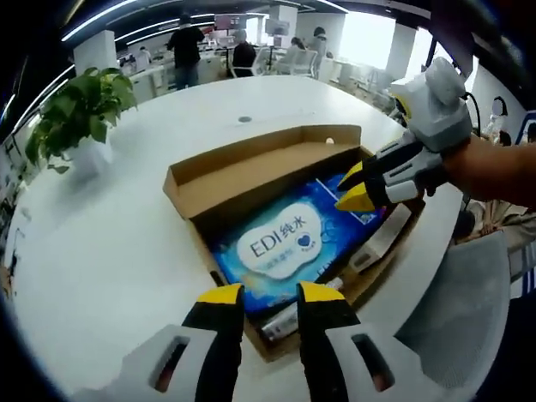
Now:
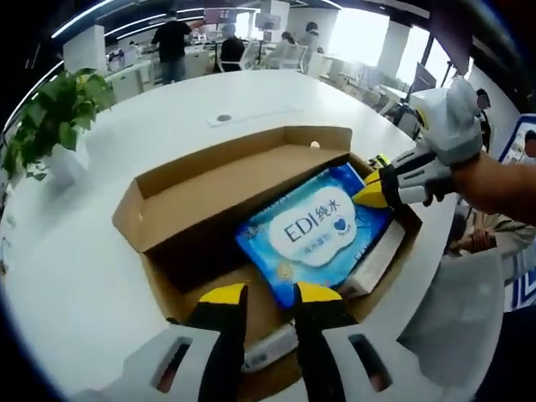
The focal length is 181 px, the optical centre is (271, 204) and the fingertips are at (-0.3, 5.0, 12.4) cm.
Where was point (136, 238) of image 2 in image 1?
[180, 209]
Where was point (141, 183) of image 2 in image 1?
[175, 171]
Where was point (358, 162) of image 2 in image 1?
[368, 154]
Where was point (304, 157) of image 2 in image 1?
[320, 150]
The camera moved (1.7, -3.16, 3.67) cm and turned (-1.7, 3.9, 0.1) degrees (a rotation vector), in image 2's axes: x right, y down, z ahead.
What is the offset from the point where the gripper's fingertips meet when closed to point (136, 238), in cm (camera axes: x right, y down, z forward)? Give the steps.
Same point in image 1: (180, 209)
Lens distortion: too large to triangulate
Depth by eye ≈ 13.5 cm
Right of the camera ≈ -12.9 cm
Down from the camera ≈ 3.3 cm
Offset = (right, down, depth) − fingertips = (-12.9, 3.3, 13.5) − (-0.3, 5.0, 12.4) = (-12.6, -1.7, 1.1) cm
Between the fingers? no
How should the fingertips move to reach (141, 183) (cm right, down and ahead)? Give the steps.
Same point in image 1: (175, 171)
Lens distortion: large, but it has little effect on this depth
With the camera's turn undone = (175, 171) rotated by (1.7, -3.9, -0.1) degrees = (158, 164)
Disparity in y = 164 − 183 = -19 px
Pixels from centre = 164 − 204 = -40 px
Depth = (focal length × move down − pixels from centre × move ahead) ÷ disparity = (181 × (-3.16) − (-40) × 3.67) ÷ (-19) = (-571.96 − (-146.8)) ÷ (-19) = -425.16 ÷ (-19) = 22.4 cm
Right of the camera ≈ -20.1 cm
Down from the camera ≈ -3.1 cm
Offset = (right, down, depth) − fingertips = (-20.1, -3.1, 22.4) − (-0.3, 5.0, 12.4) = (-19.8, -8.1, 10.0) cm
Between the fingers? no
